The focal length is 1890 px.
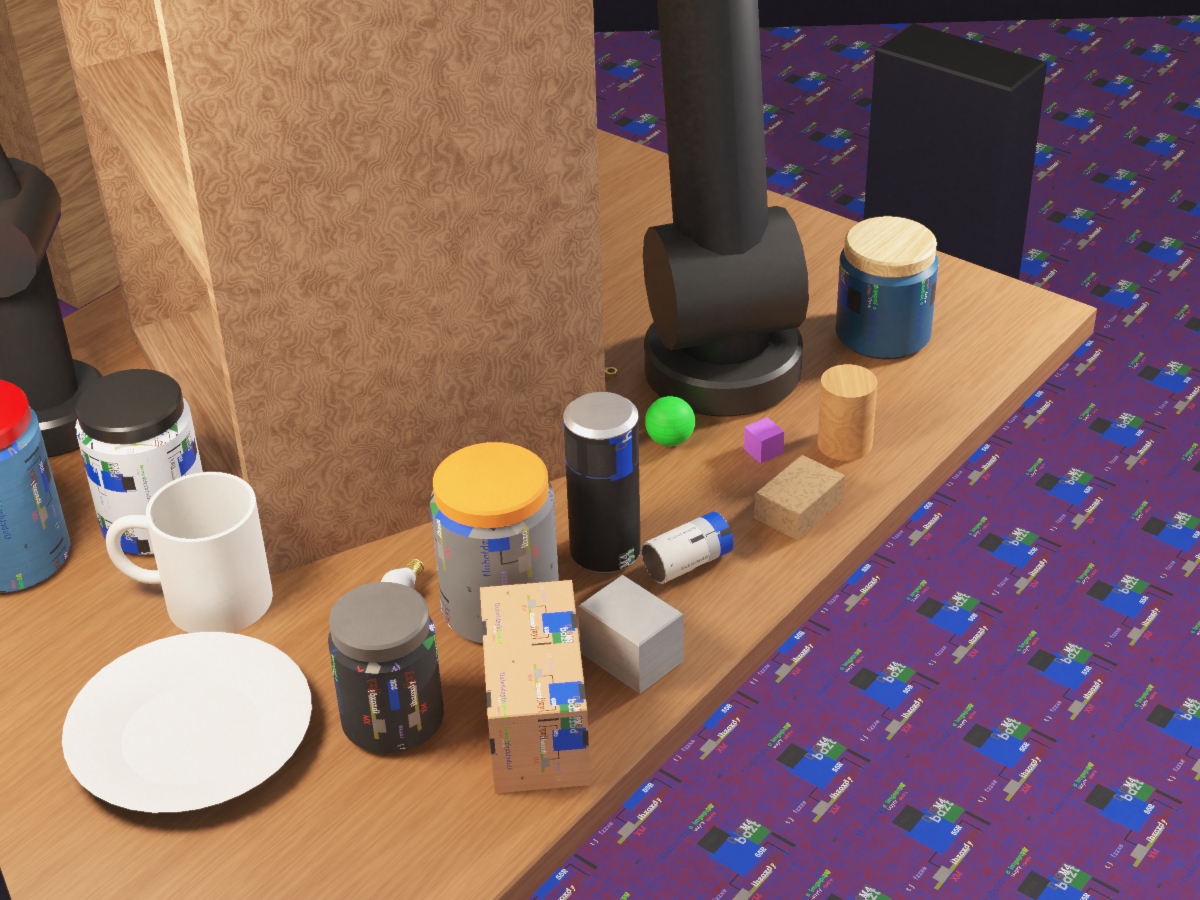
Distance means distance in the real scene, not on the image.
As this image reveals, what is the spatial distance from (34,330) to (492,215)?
0.405m

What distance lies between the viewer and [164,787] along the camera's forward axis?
48.70 inches

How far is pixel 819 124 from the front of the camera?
373.3 centimetres

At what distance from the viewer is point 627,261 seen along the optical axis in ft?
5.685

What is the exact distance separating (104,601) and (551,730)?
0.389 meters

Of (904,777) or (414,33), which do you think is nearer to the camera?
(414,33)

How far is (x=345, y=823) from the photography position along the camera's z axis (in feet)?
3.992

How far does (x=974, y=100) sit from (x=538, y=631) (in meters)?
1.900

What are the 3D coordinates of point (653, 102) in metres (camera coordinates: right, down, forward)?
(0.108, -0.704, 3.823)

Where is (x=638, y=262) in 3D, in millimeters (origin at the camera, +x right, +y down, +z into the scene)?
(35, -172, 1731)

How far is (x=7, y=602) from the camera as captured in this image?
4.566 feet

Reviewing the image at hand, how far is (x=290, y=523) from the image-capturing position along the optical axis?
4.550 feet

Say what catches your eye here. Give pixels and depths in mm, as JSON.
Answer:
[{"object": "jar", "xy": [887, 288], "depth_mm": 1550}, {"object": "cylinder", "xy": [847, 412], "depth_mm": 1466}]

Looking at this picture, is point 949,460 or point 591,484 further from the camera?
point 949,460

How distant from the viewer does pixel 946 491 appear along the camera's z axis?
2834 millimetres

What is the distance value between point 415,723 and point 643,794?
3.864ft

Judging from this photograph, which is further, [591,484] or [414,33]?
[591,484]

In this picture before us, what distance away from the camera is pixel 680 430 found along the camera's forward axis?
4.896 ft
